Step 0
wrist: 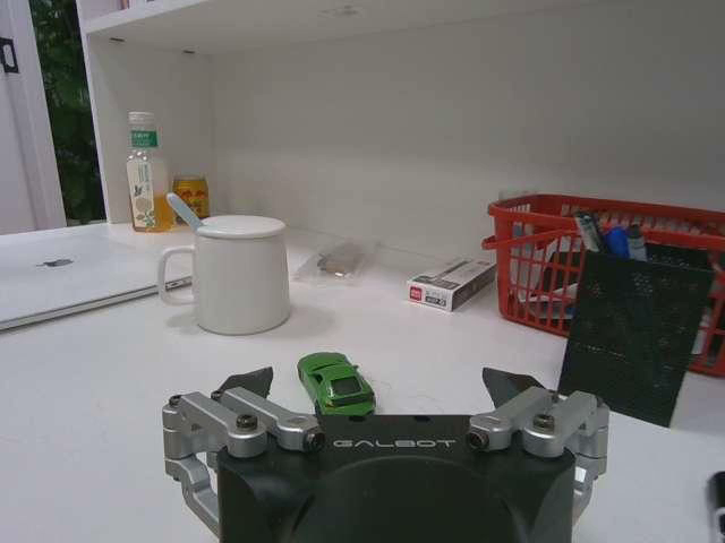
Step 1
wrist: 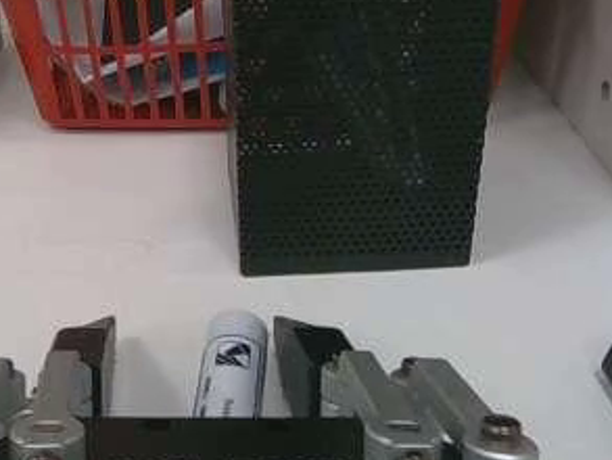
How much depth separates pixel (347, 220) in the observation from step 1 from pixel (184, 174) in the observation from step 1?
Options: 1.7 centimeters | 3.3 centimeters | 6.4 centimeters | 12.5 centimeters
6.4 centimeters
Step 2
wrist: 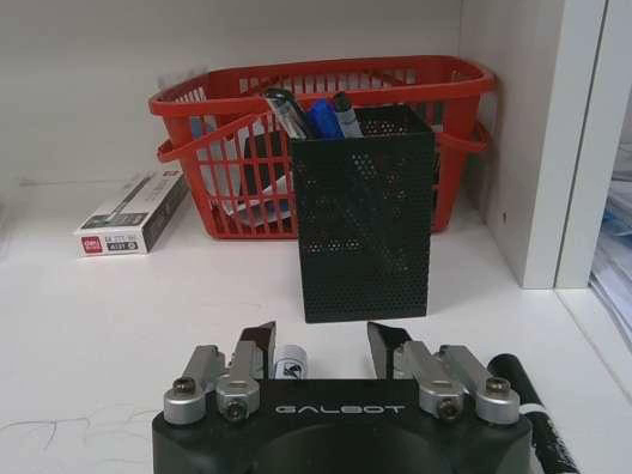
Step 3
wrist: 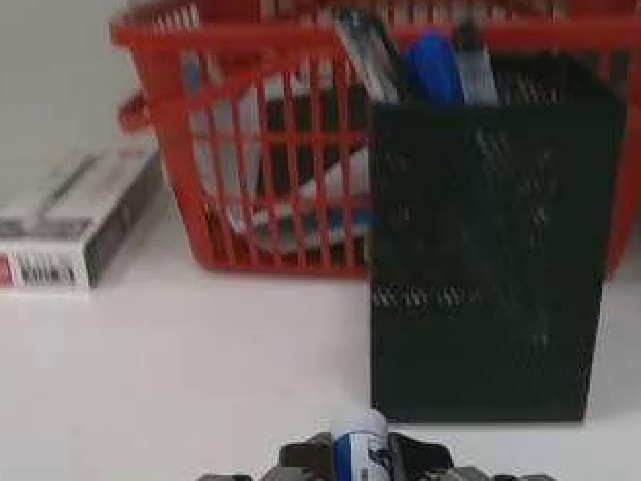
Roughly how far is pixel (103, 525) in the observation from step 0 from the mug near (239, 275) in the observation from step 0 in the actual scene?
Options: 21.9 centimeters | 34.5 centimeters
21.9 centimeters
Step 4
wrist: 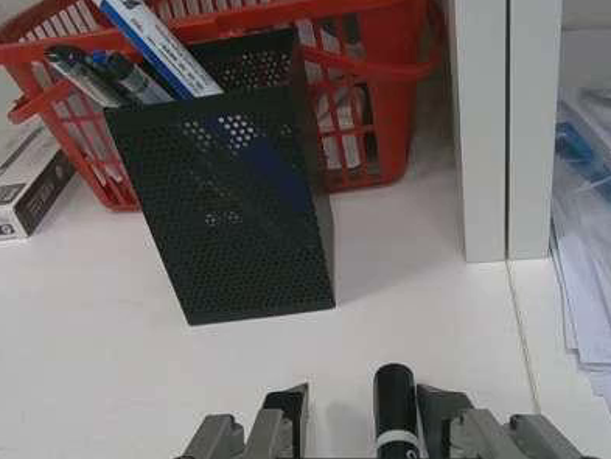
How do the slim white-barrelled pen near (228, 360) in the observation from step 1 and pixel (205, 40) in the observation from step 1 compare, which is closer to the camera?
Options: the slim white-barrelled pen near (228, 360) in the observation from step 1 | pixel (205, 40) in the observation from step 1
the slim white-barrelled pen near (228, 360) in the observation from step 1
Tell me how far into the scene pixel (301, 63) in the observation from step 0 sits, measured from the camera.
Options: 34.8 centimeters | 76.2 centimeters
76.2 centimeters
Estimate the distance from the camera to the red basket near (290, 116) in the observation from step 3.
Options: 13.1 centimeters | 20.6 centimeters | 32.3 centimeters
32.3 centimeters
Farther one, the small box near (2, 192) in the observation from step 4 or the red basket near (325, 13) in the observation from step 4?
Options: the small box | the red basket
the small box
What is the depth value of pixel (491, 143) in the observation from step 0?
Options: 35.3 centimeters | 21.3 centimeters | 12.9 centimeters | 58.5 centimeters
58.5 centimeters
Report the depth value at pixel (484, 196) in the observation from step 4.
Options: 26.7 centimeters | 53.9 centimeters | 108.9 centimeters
26.7 centimeters
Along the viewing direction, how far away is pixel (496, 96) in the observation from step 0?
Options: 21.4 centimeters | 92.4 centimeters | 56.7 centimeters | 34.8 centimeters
56.7 centimeters
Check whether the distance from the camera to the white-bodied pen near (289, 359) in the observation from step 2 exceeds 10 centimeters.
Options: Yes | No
Yes
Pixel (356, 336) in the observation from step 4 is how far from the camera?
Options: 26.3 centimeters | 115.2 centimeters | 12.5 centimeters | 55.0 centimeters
26.3 centimeters
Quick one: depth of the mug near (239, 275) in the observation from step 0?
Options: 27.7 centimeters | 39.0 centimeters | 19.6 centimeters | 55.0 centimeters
39.0 centimeters
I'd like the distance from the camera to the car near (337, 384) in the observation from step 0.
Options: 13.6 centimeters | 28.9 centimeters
28.9 centimeters
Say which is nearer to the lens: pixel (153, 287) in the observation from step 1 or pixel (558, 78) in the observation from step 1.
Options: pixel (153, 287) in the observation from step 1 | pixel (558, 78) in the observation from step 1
pixel (153, 287) in the observation from step 1
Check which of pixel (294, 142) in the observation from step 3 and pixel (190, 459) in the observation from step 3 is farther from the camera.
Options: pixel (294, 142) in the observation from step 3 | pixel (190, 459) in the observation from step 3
pixel (294, 142) in the observation from step 3
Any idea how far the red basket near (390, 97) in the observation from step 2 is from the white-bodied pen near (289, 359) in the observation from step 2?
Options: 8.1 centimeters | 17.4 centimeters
17.4 centimeters
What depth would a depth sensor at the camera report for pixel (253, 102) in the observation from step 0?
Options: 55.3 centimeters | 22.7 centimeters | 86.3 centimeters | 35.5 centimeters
86.3 centimeters
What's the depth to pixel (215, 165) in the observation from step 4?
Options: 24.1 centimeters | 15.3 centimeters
24.1 centimeters
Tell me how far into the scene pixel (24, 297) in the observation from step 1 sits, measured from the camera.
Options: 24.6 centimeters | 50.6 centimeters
24.6 centimeters
